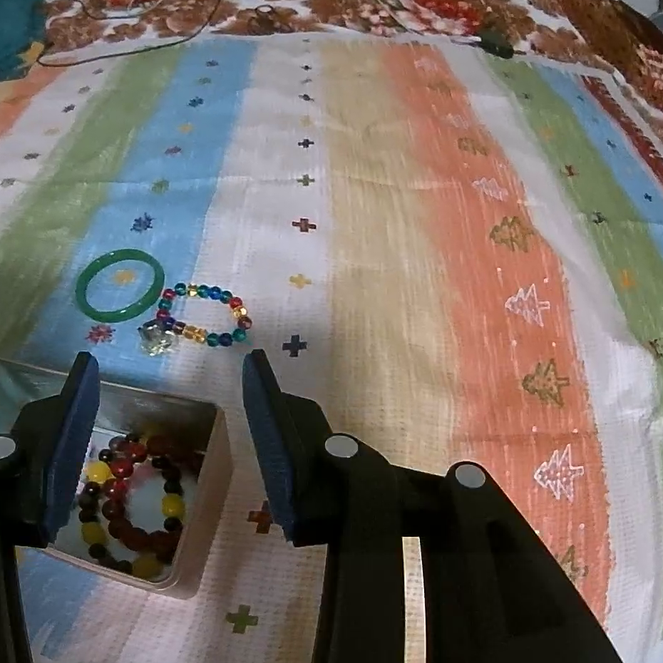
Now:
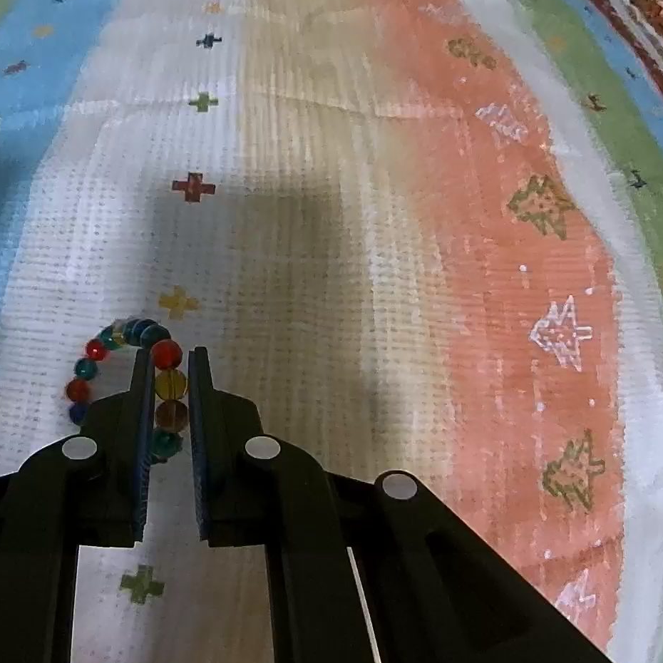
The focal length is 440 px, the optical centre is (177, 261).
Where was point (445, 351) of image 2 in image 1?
[449, 309]
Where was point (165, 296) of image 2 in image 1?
[292, 277]
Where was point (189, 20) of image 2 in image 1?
[292, 129]
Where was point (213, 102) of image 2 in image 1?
[312, 180]
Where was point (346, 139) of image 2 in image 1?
[390, 202]
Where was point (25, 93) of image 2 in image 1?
[185, 168]
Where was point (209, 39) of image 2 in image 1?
[306, 142]
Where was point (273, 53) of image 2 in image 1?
[346, 152]
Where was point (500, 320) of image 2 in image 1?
[483, 296]
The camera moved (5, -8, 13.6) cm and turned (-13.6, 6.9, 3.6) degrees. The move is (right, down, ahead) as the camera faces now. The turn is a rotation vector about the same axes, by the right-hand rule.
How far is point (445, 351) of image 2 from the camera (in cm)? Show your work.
Same point in image 1: (449, 309)
Lens distortion: too large to triangulate
Depth by eye ~ 15.4 cm
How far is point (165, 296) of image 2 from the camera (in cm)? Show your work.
Same point in image 1: (292, 277)
Lens distortion: small
Without the rotation = (292, 277) rotated by (13.6, -6.9, -3.6) degrees = (236, 167)
Parallax in y = 167 - 296 = -129 px
Pixels from centre = 167 - 261 = -94 px
Depth = (focal length * move down - pixels from centre * move ahead) / parallax = (440 * (-8) - (-94) * 13.6) / (-129) = (-3520 - (-1278.4)) / (-129) = -2241.6 / (-129) = 17.4 cm
